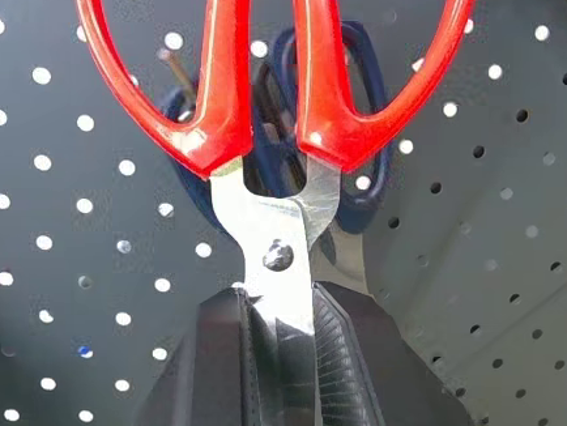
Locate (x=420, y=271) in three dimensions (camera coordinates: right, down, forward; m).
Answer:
(0.062, 0.027, 0.241)

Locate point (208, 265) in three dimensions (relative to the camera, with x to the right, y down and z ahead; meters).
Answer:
(-0.032, 0.023, 0.220)

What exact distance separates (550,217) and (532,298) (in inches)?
1.59

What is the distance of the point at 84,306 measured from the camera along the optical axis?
214 millimetres

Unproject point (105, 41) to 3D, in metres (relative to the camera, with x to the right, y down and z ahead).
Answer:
(-0.035, -0.034, 0.101)

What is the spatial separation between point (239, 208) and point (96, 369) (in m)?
0.161

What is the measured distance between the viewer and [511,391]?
268mm

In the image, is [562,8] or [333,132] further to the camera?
[562,8]

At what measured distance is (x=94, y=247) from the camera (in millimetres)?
209

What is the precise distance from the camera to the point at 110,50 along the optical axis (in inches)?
4.00

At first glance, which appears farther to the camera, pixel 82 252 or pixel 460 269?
pixel 460 269

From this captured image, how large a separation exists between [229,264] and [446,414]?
0.531ft

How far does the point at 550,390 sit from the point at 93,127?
0.258 meters

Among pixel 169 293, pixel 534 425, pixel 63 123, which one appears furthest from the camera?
pixel 534 425

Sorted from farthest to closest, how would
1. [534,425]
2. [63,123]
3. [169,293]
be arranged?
[534,425] > [169,293] > [63,123]

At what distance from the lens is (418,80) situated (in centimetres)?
10.7

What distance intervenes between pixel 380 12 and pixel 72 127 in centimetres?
12.7

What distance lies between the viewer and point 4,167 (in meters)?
0.195

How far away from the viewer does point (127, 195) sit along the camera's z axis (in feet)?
0.677

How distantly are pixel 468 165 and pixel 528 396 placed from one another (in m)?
0.132

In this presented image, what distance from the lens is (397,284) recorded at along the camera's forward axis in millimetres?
241

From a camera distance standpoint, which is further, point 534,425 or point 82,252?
point 534,425

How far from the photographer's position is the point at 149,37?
195mm
